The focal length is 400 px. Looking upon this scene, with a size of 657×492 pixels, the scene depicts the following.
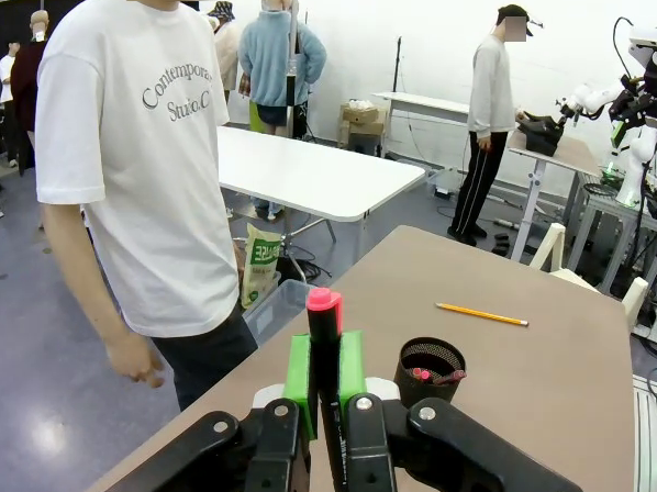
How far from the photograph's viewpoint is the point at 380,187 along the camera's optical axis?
121.4cm

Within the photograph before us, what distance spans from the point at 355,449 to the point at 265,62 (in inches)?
109.50

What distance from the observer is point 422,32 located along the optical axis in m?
3.665

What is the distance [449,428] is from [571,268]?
2.625 meters

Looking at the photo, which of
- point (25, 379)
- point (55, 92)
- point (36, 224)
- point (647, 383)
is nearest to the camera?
point (55, 92)

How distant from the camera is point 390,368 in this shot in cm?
57.2

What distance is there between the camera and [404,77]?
396.9 cm

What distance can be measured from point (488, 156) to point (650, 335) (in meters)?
1.614

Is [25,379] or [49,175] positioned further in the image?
[25,379]

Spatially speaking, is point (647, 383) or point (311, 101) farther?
point (311, 101)

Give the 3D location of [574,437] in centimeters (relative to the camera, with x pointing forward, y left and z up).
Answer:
(45.1, -35.6, -27.4)

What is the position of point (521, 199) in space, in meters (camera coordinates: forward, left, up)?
(3.808, -2.006, 0.492)

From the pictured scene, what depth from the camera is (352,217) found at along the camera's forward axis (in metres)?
1.020

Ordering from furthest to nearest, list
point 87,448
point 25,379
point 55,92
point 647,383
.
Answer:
point 25,379 → point 87,448 → point 647,383 → point 55,92

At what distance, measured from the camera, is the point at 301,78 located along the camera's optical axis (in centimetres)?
257.6

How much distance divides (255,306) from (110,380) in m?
0.802

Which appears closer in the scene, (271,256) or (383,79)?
(271,256)

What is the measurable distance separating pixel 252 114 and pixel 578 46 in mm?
3129

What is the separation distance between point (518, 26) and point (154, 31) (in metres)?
2.312

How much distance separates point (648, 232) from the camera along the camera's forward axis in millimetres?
2063

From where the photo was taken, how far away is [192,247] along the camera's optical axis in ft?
2.086

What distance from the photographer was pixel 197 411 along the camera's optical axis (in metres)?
0.475

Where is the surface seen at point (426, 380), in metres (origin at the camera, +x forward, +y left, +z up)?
(0.473, -0.124, -0.169)
